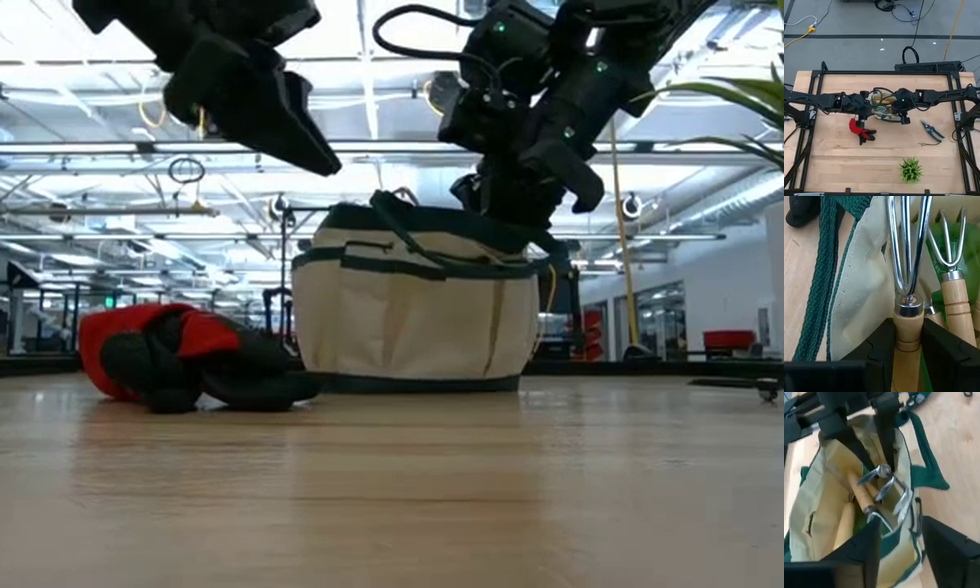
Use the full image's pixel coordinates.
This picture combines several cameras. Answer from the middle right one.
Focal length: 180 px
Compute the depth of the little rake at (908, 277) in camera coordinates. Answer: 90 mm
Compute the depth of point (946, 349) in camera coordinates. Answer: 66 mm
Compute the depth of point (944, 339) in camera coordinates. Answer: 74 mm
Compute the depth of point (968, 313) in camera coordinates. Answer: 114 mm
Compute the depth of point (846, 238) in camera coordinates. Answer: 222 mm
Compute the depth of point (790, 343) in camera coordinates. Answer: 185 mm
